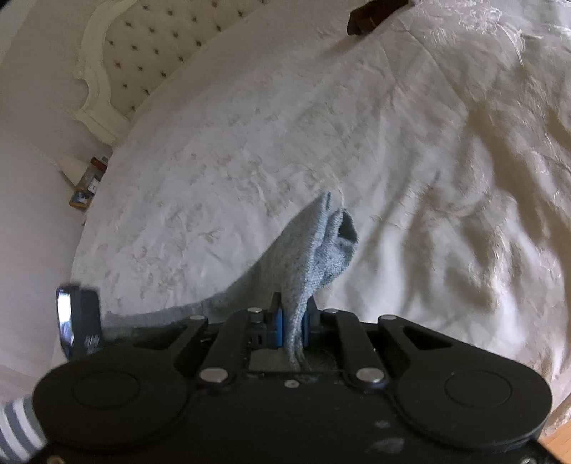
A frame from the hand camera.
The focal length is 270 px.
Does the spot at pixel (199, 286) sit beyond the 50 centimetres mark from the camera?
no
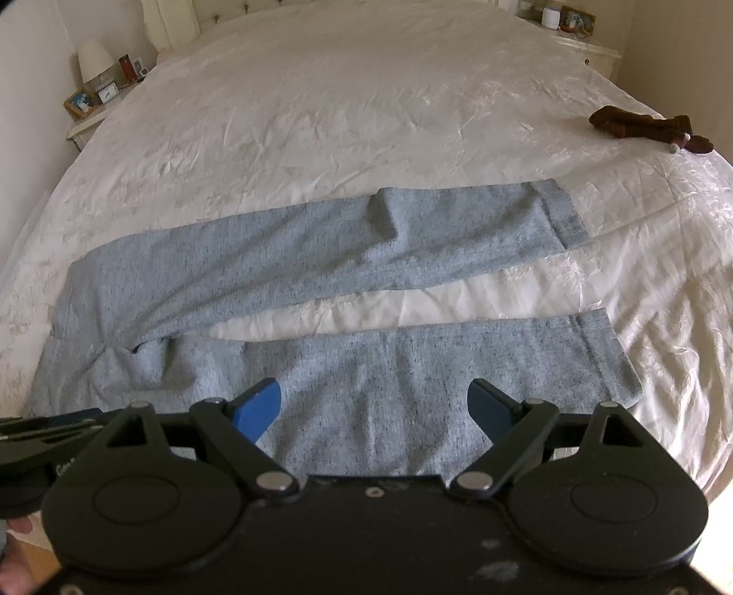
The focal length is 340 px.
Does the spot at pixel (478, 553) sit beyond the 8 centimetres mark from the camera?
no
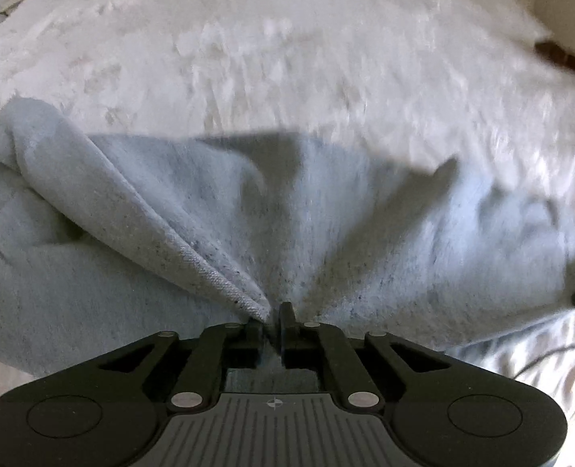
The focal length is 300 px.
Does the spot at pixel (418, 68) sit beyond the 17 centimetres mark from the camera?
yes
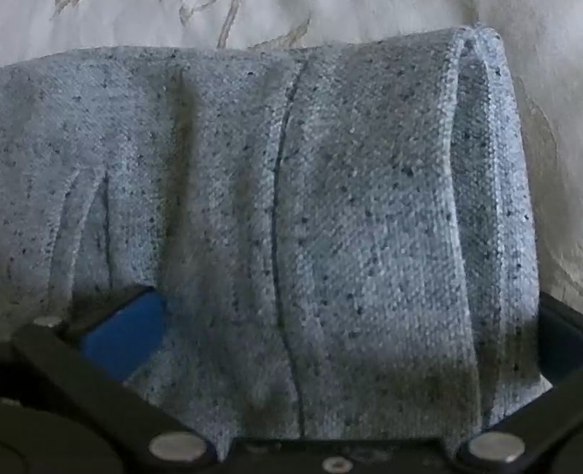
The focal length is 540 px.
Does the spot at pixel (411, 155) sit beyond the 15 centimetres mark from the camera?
no
